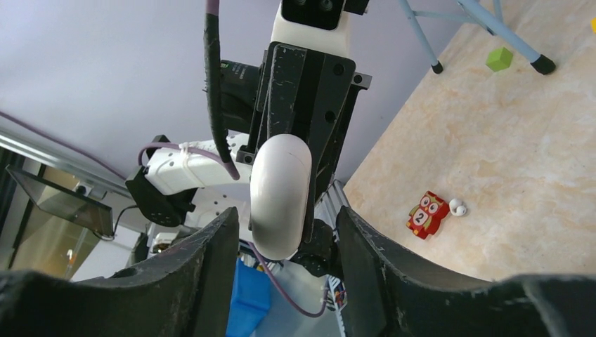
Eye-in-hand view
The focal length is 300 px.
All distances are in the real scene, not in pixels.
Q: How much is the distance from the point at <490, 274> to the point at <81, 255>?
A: 415.2 cm.
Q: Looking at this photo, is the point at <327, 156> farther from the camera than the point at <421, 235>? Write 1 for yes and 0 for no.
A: 0
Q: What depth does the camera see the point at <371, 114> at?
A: 79.2 cm.
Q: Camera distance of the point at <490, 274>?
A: 37.1 cm.
